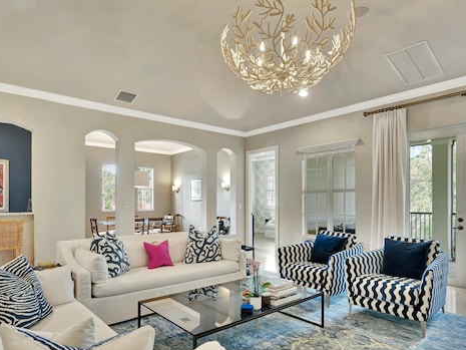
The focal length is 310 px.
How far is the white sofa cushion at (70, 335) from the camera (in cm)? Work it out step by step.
Edges: (50, 339), (93, 320)
True size ≈ 17.9 cm
Apparent size = √((93 - 50)² + (339 - 320)²) = 47 px
Distance from the camera = focal length · true size / apparent size = 310 · 17.9 / 47 = 118.1 cm
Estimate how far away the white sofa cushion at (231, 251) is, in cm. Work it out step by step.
Edges: (230, 237), (230, 260)
True size ≈ 31.5 cm
Apparent size = 260 - 237 = 23 px
Distance from the camera = focal length · true size / apparent size = 310 · 31.5 / 23 = 424.6 cm
